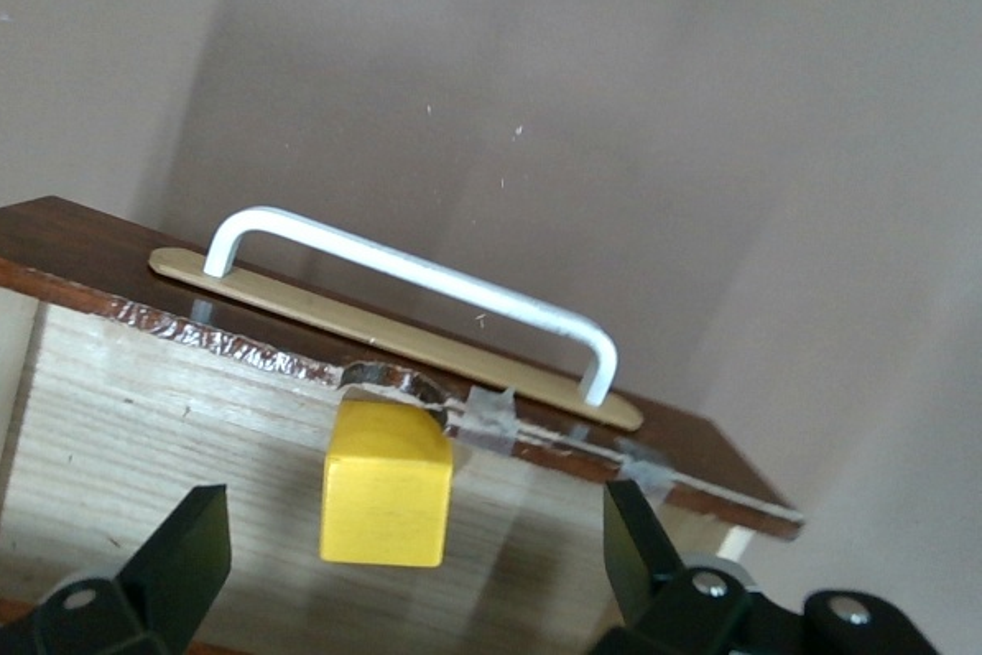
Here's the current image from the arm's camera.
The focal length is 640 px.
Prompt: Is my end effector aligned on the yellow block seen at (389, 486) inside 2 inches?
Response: Yes.

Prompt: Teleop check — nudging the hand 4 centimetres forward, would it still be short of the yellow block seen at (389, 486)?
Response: Yes.

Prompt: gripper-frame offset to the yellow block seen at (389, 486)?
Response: Left by 0.6 inches, down by 1.3 inches, forward by 2.8 inches.

